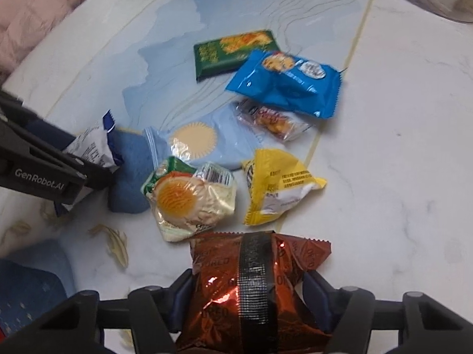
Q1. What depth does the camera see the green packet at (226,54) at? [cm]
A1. 25.9

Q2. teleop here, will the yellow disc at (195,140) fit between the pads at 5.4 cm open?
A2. Yep

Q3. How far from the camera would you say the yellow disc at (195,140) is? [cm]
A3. 22.0

